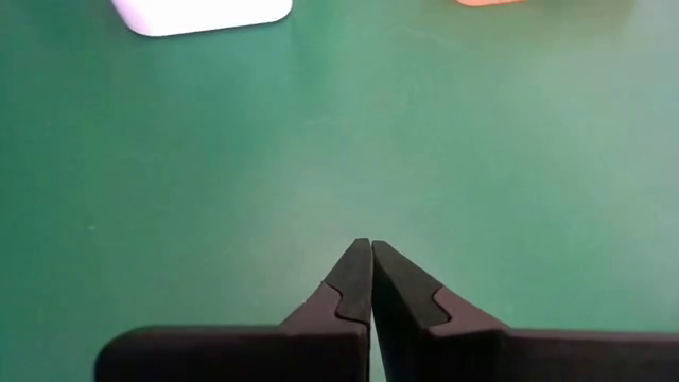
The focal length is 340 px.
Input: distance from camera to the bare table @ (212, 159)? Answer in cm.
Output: It's about 20.7cm away.
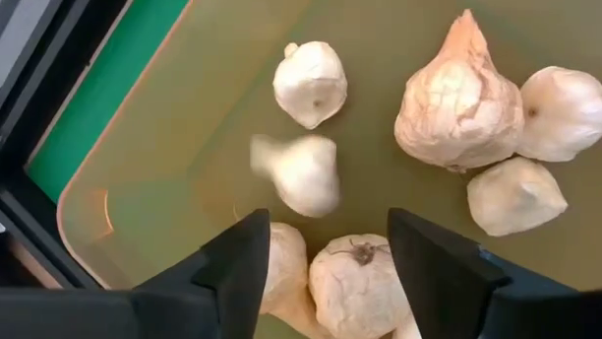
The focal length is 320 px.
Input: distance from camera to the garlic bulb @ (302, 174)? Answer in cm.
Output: It's about 14.1cm away.
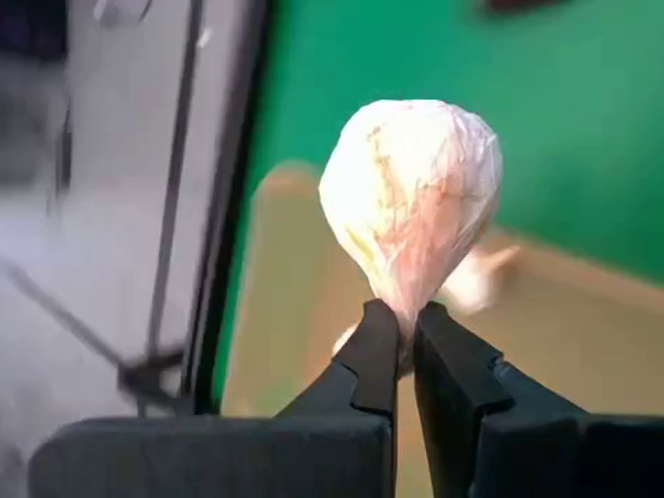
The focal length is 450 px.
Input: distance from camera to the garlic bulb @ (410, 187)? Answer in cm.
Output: It's about 9.8cm away.
